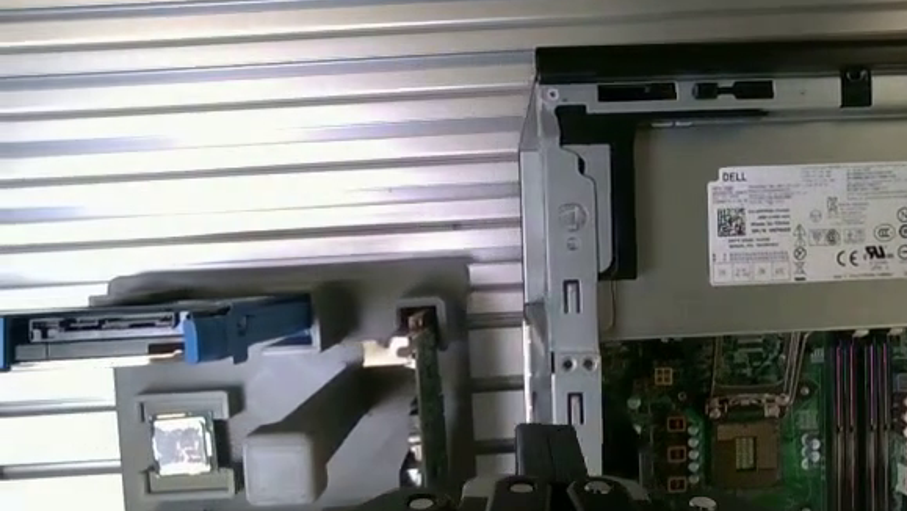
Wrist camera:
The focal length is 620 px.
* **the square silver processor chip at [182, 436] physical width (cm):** 3.6
